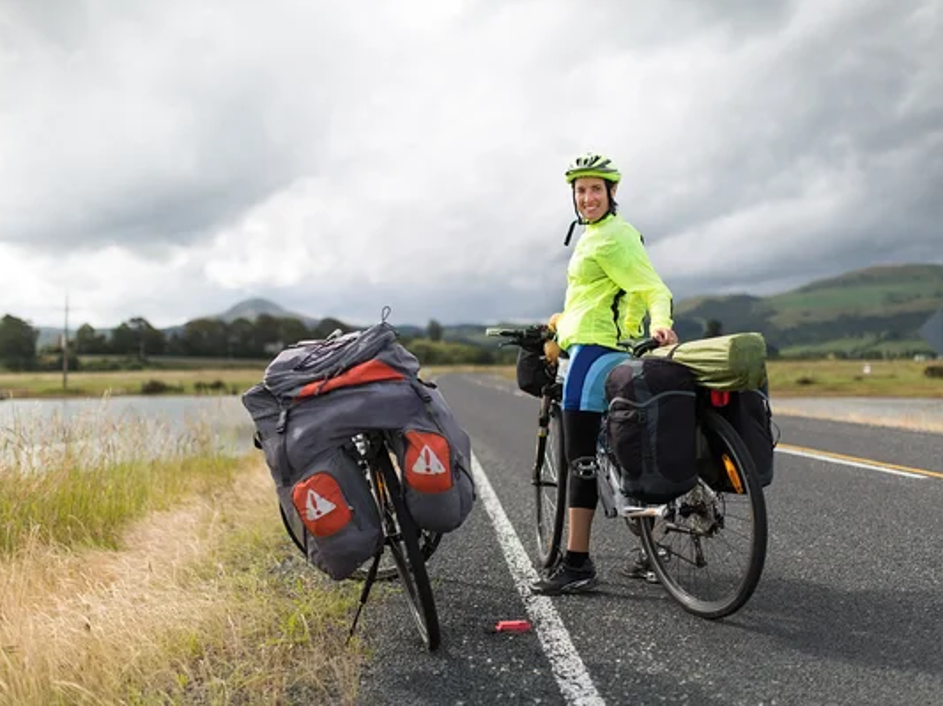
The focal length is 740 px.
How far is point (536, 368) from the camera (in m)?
4.582
